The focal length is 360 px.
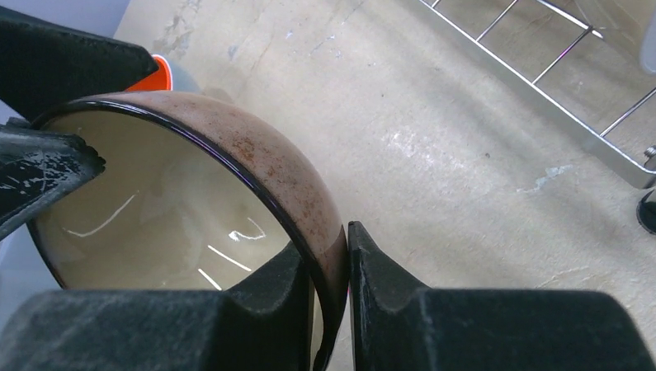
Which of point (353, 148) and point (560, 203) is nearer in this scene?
point (560, 203)

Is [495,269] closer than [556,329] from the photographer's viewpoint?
No

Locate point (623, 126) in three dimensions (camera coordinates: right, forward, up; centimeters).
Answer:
(15.1, 17.8, 3.0)

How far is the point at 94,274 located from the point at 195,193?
0.05 m

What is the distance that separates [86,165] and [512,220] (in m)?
0.20

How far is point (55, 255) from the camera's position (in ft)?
0.48

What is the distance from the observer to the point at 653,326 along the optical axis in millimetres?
158

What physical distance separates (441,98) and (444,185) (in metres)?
0.06

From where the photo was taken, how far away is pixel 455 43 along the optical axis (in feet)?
0.79

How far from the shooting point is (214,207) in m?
0.17

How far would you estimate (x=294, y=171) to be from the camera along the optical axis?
0.11 meters

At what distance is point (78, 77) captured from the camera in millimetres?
171

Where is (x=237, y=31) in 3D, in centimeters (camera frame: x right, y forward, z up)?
(-9.9, 39.7, 16.9)

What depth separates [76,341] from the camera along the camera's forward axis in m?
0.03

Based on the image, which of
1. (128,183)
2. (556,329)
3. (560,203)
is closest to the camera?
(556,329)

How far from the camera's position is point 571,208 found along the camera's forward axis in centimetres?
18.5

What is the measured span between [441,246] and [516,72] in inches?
4.55

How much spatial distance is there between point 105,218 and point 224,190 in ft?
0.17

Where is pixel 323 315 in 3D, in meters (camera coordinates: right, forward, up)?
(-0.001, 0.107, -0.039)

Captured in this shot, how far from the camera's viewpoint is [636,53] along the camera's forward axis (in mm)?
111

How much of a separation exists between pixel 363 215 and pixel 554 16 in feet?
0.56

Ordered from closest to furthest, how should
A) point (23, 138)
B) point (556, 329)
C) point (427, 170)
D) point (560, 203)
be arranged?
point (556, 329), point (23, 138), point (560, 203), point (427, 170)

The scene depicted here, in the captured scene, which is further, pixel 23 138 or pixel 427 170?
pixel 427 170
